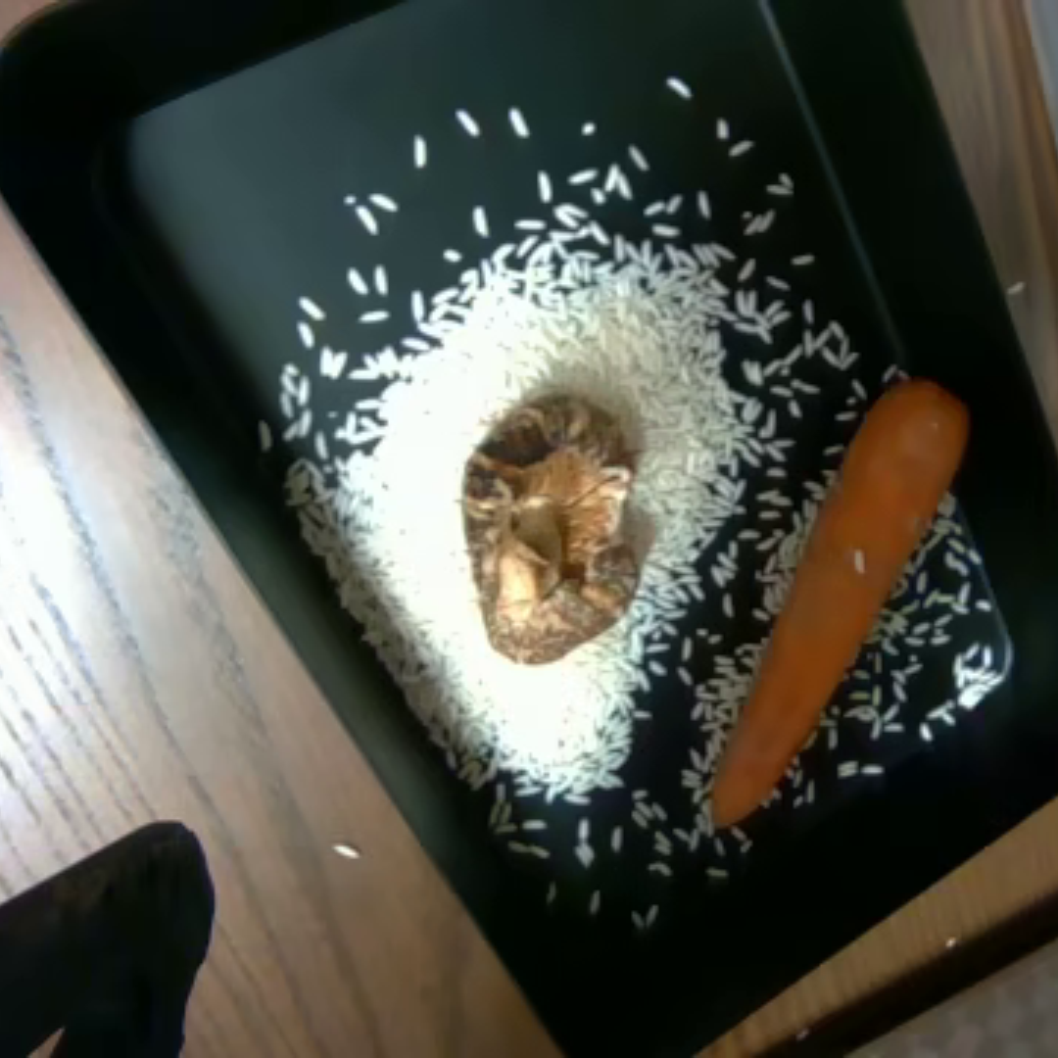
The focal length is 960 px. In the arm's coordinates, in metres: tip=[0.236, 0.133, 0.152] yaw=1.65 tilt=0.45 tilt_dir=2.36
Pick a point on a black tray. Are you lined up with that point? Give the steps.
Black tray: pixel (809, 63)
Spot straight below the gripper: (443, 561)
Gap right in the picture ~ 0.095 m
Gap up in the picture ~ 0.127 m
Picture right, in the arm's axes = (cos(yaw), sin(yaw)) = (cos(1.65), sin(1.65)) = (-0.079, 0.997)
Picture up, in the arm's axes = (-sin(yaw), cos(yaw)) = (-0.997, -0.079)
Move = gap right * picture right + gap up * picture up = 0.095 * (-0.079, 0.997) + 0.127 * (-0.997, -0.079) = (-0.134, 0.085) m
New position = tip + move = (0.236, 0.133) + (-0.134, 0.085) = (0.102, 0.218) m
Distance to move = sqrt((-0.134)**2 + 0.085**2) = 0.159 m
Lined up (within 0.02 m)? 0.159 >= 0.02, so no
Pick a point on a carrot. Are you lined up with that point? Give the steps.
Carrot: pixel (912, 439)
Spot straight below the gripper: (443, 561)
Gap right in the picture ~ 0.118 m
Gap up in the picture ~ 0.031 m
Picture right, in the arm's axes = (cos(yaw), sin(yaw)) = (cos(1.65), sin(1.65)) = (-0.079, 0.997)
Picture up, in the arm's axes = (-sin(yaw), cos(yaw)) = (-0.997, -0.079)
Move = gap right * picture right + gap up * picture up = 0.118 * (-0.079, 0.997) + 0.031 * (-0.997, -0.079) = (-0.040, 0.115) m
New position = tip + move = (0.236, 0.133) + (-0.040, 0.115) = (0.196, 0.248) m
Distance to move = sqrt((-0.040)**2 + 0.115**2) = 0.122 m
Lined up (within 0.02 m)? 0.122 >= 0.02, so no
